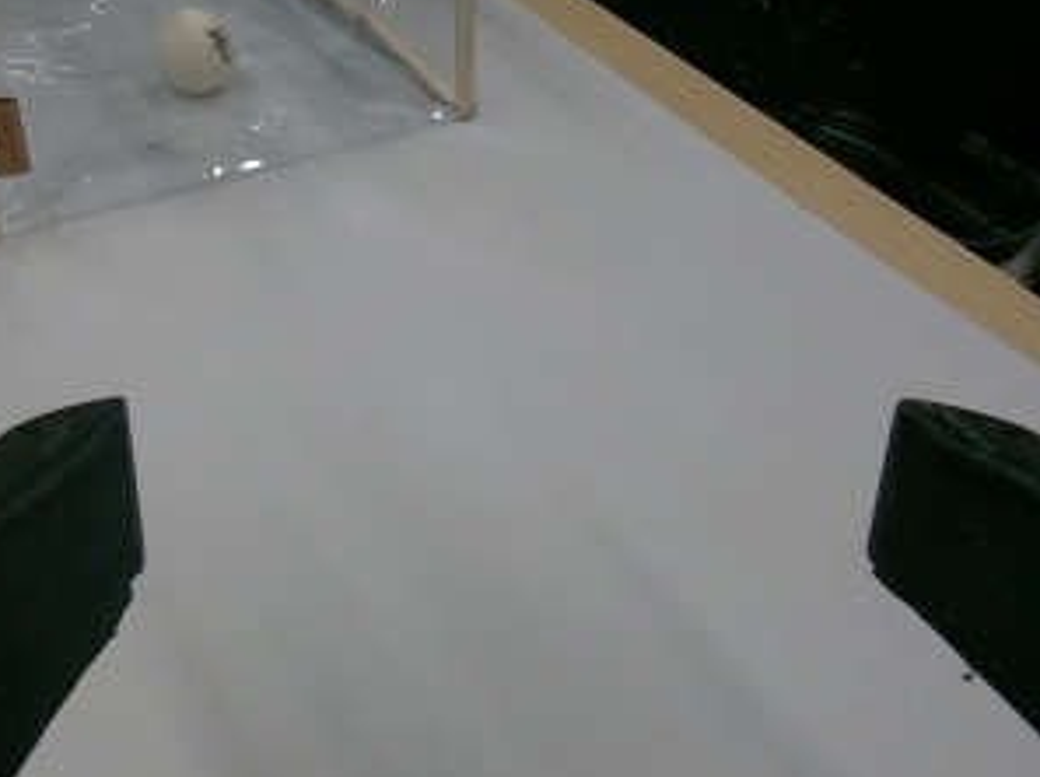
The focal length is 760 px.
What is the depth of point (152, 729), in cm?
19.3
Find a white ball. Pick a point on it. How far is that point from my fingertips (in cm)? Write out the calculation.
Where the fingertips would meet: pixel (500, 421), depth ~ 11.2 cm
White ball: pixel (190, 43), depth ~ 37.4 cm
Ahead = object depth - fingertip depth = 37.4 - 11.2 = 26.2 cm
Right of the fingertips ~ -13.2 cm
Down from the fingertips ~ -17.1 cm
Distance = sqrt(ahead**2 + right**2 + down**2) = sqrt(26.2**2 + (-13.2)**2 + (-17.1)**2) = 34.0 cm
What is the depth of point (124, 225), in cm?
31.6
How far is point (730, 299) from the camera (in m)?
0.336
